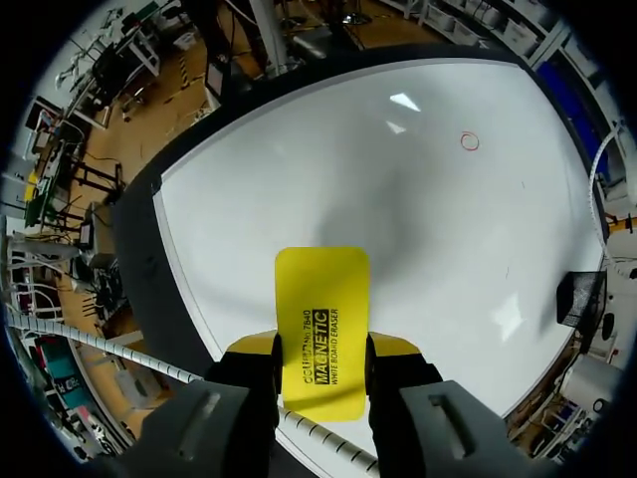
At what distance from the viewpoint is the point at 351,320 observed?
0.302ft

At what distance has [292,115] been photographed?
20.5 centimetres

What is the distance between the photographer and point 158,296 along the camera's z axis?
20.0 cm

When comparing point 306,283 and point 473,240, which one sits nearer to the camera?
point 306,283

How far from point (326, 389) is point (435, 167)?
220 millimetres

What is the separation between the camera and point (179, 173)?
208 mm

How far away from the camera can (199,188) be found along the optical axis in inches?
8.03

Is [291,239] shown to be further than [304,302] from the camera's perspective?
Yes

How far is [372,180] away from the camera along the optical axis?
0.194 meters

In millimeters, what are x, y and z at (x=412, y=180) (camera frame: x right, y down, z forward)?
(90, -63, 192)

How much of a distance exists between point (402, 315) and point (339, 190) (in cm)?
13.3

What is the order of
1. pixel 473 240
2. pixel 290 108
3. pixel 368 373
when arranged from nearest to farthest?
pixel 368 373, pixel 473 240, pixel 290 108

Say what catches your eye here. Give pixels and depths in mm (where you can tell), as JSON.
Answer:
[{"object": "black mesh holder", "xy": [582, 300]}, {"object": "eraser", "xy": [320, 300], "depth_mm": 94}, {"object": "red circle", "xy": [468, 142], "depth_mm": 192}]

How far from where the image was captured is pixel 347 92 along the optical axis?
8.05 inches

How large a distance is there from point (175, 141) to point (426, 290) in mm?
367

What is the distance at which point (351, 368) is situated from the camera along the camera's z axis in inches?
3.45

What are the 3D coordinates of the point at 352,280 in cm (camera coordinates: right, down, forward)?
(1.3, 1.7, 9.5)

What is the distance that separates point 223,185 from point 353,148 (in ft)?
0.469
